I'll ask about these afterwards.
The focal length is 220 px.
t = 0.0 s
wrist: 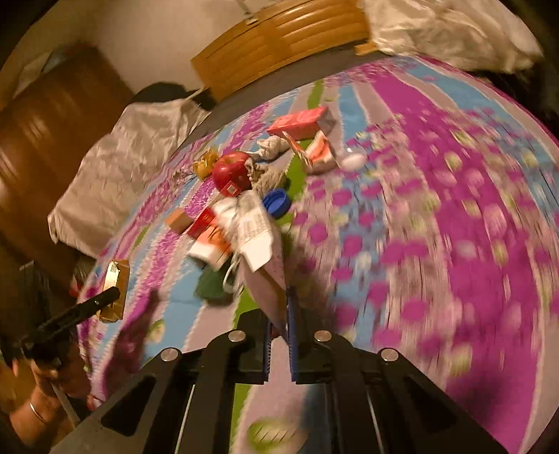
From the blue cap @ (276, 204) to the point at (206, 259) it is 9.9 centimeters.
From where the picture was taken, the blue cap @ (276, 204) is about 25.2 centimeters away.
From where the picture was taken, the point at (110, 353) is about 25.2 centimeters away.
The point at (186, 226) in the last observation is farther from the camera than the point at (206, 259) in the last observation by 14.8 centimeters.
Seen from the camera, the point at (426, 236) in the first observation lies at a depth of 14.3 centimeters.
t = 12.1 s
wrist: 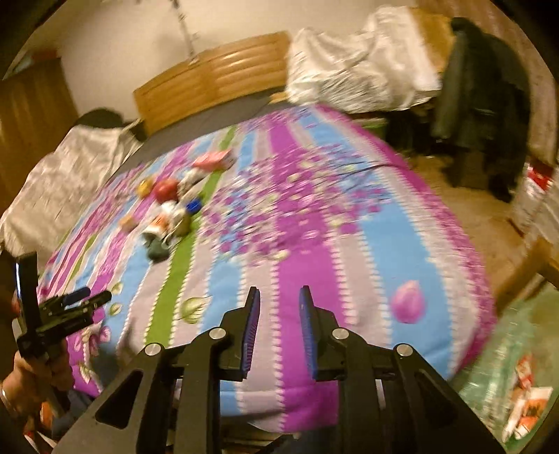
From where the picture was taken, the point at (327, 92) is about 95.3 centimeters away.
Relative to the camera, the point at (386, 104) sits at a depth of 92.5 centimeters.
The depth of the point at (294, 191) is 37.0 centimeters.
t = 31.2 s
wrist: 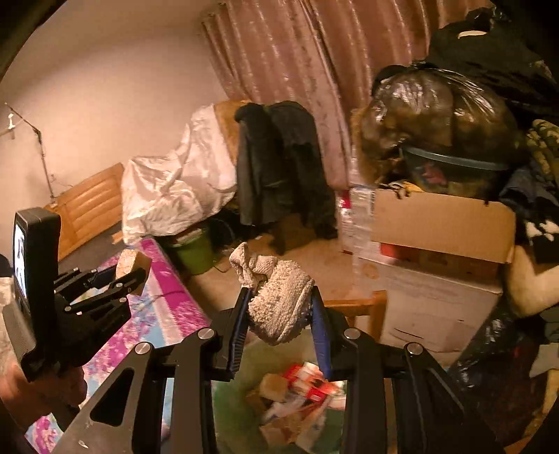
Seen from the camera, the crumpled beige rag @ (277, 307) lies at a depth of 10.8 centimeters.
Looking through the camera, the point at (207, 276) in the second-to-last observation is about 28.4 centimeters away.
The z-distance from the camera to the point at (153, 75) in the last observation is 144.1 centimeters.
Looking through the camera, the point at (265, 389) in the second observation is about 17.0 centimeters away.
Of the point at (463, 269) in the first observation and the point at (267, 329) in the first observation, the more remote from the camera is the point at (463, 269) in the first observation.
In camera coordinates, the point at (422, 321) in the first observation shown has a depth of 10.8 centimeters.
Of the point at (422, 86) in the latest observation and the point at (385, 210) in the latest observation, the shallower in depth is the point at (422, 86) in the latest observation.
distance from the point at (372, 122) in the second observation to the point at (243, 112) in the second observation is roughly 75.2 centimeters
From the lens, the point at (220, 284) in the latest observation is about 138.4 centimeters away.
